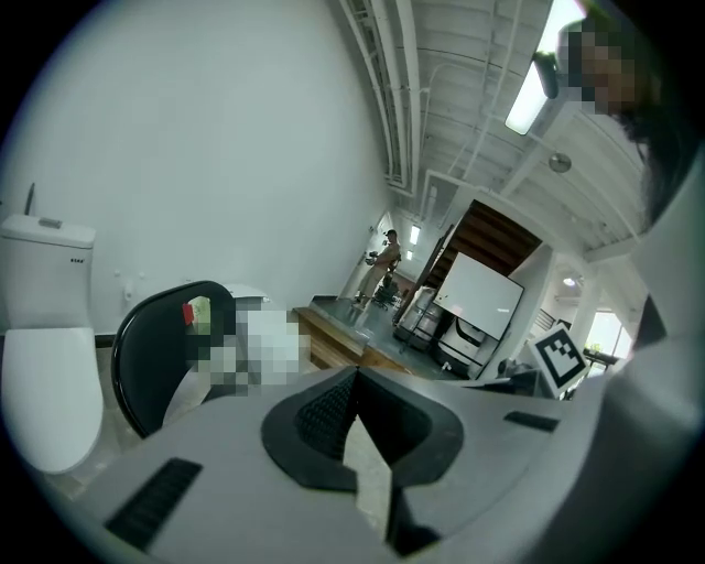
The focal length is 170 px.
[request] Given 1m, is pixel (390, 214) nearer the camera than that? Answer in JSON.
[reply] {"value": false}
[request] In terms of distance from the camera, does pixel (322, 202) exceed pixel (310, 307)? Answer in JSON.
[reply] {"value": false}
[request] Is it pixel (479, 219) or pixel (447, 155) that's farther from the camera? Answer in JSON.
[reply] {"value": "pixel (479, 219)"}
[request] What's the depth to pixel (205, 286) (m)? Answer in JSON.
[reply] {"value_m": 0.33}
[request] Looking at this photo, what's the depth of pixel (225, 221) (m)? Answer in JSON.
[reply] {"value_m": 0.84}
